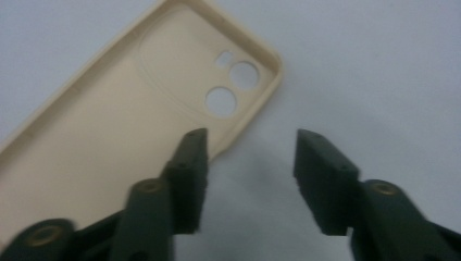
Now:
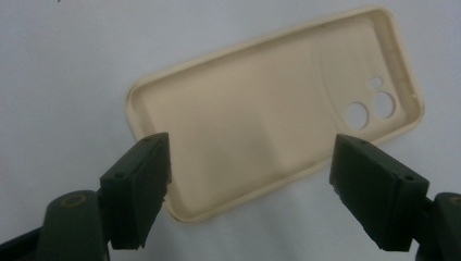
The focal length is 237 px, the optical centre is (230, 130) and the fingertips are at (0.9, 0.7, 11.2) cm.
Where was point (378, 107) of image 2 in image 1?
[241, 79]
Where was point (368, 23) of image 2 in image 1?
[183, 8]
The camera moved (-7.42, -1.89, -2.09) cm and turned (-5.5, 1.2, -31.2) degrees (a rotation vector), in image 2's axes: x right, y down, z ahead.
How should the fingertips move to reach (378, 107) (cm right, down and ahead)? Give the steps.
In image 1: (241, 79)
Lens distortion: small
With the camera's turn undone = (241, 79) rotated by (5.5, -1.2, 31.2) degrees = (268, 68)
Shift in x = 268 - 378 = -110 px
Pixels from centre = 268 - 230 = 38 px
Depth = (focal length · move right - pixels from centre · move ahead) / shift = (237 · (-7.42) - 38 · (-2.09)) / (-110) = (-1758.54 - (-79.42)) / (-110) = -1679.12 / (-110) = 15.3 cm
Right of the camera = (x - centre x) · depth / focal length = (378 - 230) · 15.3 / 237 = 9.6 cm
Down from the camera = (y - centre y) · depth / focal length = (107 - 130) · 15.3 / 237 = -1.5 cm
Offset = (right, down, depth) - fingertips = (9.6, -1.5, 15.3) - (0.9, 0.7, 11.2) = (8.7, -2.2, 4.1) cm
Between the fingers? no
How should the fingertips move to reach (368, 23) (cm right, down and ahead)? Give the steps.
In image 1: (183, 8)
Lens distortion: small
With the camera's turn undone = (183, 8) rotated by (5.5, -1.2, 31.2) degrees = (256, -30)
Shift in x = 256 - 368 = -112 px
Pixels from centre = 256 - 230 = 26 px
Depth = (focal length · move right - pixels from centre · move ahead) / shift = (237 · (-7.42) - 26 · (-2.09)) / (-112) = (-1758.54 - (-54.34)) / (-112) = -1704.2 / (-112) = 15.2 cm
Right of the camera = (x - centre x) · depth / focal length = (368 - 230) · 15.2 / 237 = 8.9 cm
Down from the camera = (y - centre y) · depth / focal length = (23 - 130) · 15.2 / 237 = -6.9 cm
Offset = (right, down, depth) - fingertips = (8.9, -6.9, 15.2) - (0.9, 0.7, 11.2) = (8.0, -7.6, 4.0) cm
Between the fingers? no
